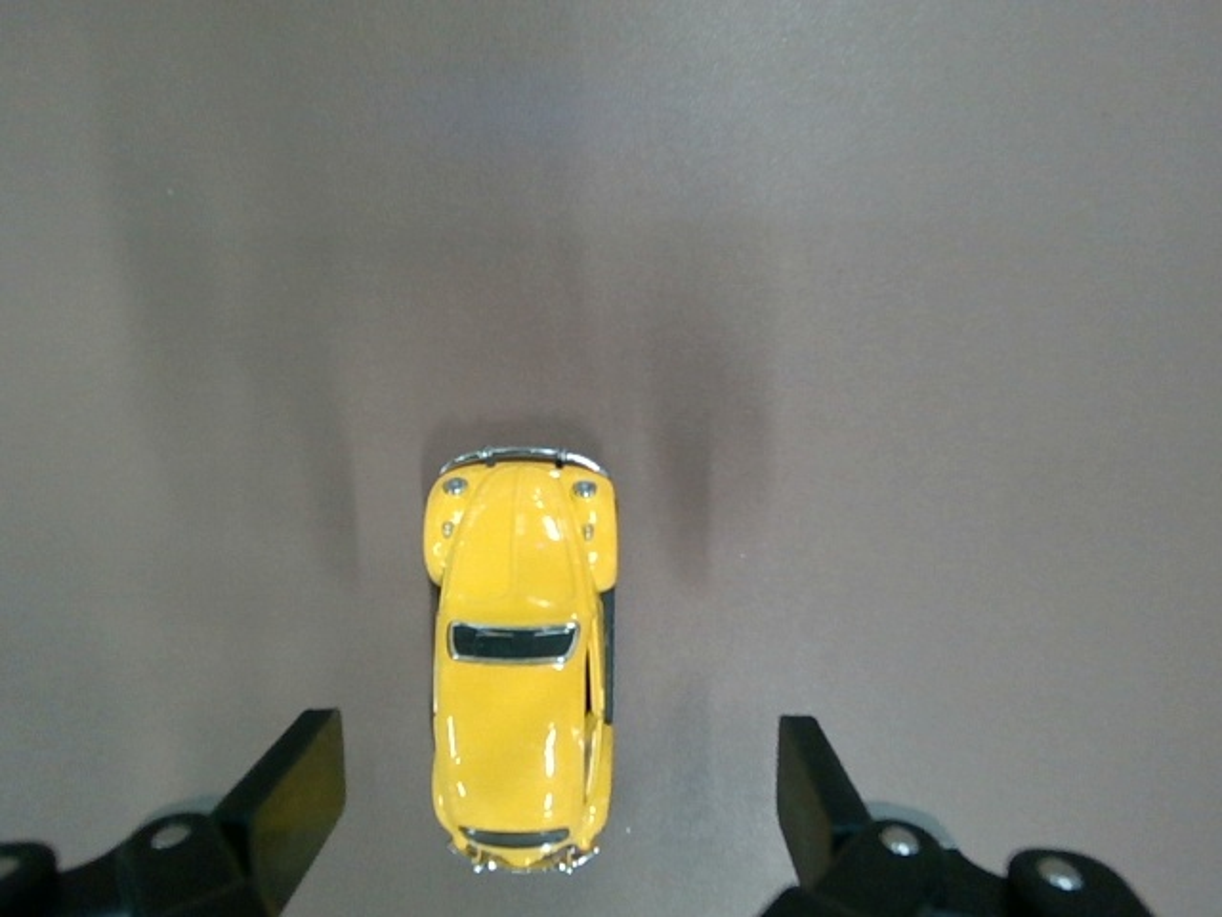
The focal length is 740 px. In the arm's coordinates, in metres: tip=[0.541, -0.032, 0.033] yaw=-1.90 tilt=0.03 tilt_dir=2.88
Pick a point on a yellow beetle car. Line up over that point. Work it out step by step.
Yellow beetle car: pixel (520, 520)
Where the gripper would land: (567, 723)
Offset right in the image ~ -0.011 m
Offset up in the image ~ 0.045 m
Image right, in the arm's axes = (cos(yaw), sin(yaw)) = (cos(-1.90), sin(-1.90)) = (-0.323, -0.946)
Image up, in the arm's axes = (-sin(yaw), cos(yaw)) = (0.946, -0.323)
Move = offset right * image right + offset up * image up = -0.011 * (-0.323, -0.946) + 0.045 * (0.946, -0.323) = (0.046, -0.004) m
Goal = tip + move = (0.541, -0.032) + (0.046, -0.004) = (0.587, -0.036) m
Distance to move = sqrt(0.046**2 + (-0.004)**2) = 0.046 m
Lined up already (within 0.02 m)? 0.046 >= 0.02, so no
